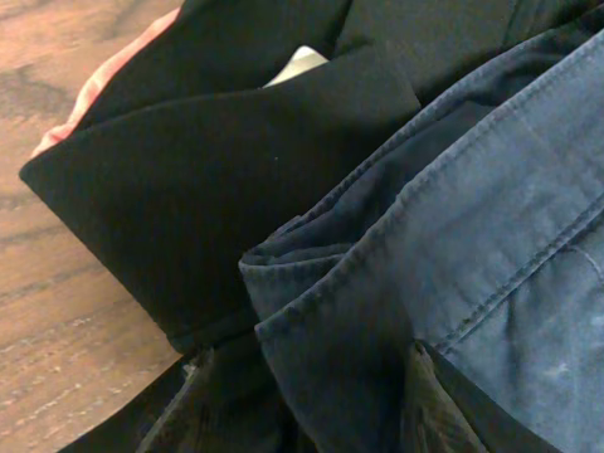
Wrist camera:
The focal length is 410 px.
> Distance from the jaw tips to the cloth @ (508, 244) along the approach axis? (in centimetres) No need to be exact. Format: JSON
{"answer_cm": 4}
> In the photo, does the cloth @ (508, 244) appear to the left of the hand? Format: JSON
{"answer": false}
